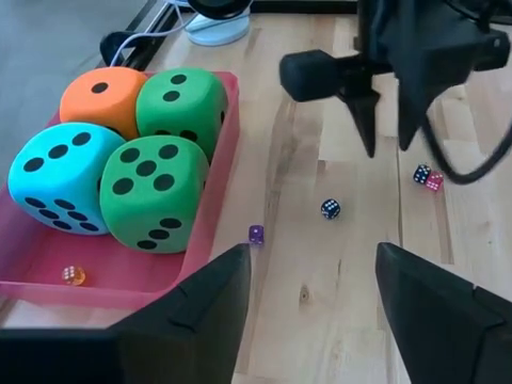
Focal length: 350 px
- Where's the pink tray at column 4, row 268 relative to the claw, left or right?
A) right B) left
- B) left
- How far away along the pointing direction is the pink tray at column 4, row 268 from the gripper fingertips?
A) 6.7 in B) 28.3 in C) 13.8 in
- A) 6.7 in
